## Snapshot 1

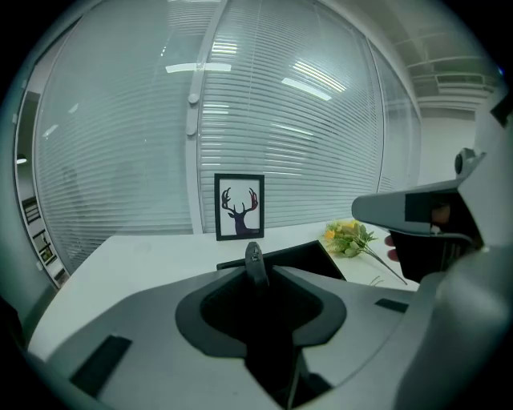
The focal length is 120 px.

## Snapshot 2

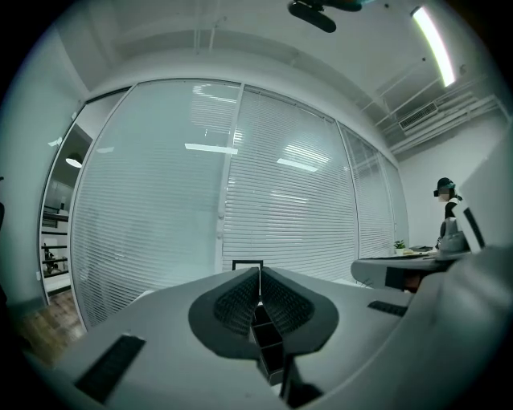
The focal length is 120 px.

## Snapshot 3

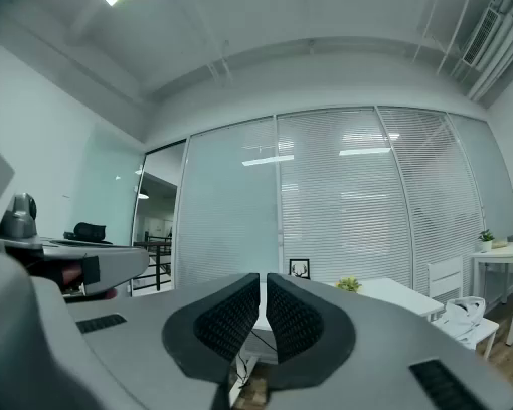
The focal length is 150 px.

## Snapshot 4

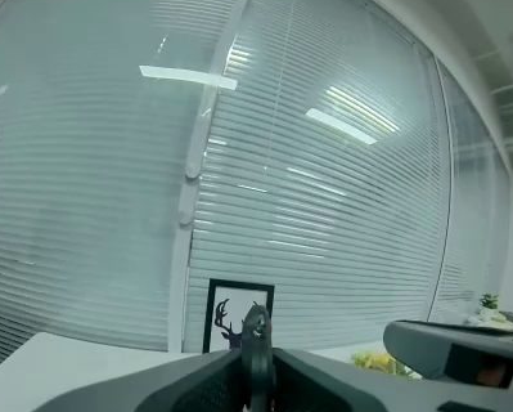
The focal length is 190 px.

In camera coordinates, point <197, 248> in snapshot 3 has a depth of 144 centimetres.
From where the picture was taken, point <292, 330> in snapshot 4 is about 46 centimetres away.
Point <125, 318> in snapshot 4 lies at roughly 35 centimetres from the camera.
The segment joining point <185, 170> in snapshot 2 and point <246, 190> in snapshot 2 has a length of 36 centimetres.
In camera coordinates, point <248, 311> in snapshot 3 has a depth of 9 centimetres.
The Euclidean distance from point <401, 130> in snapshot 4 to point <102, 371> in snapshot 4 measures 114 centimetres.
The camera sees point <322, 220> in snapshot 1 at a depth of 55 centimetres.
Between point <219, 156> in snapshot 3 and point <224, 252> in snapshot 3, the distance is 101 centimetres.
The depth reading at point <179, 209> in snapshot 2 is 56 centimetres.
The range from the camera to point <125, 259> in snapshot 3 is 11 centimetres.
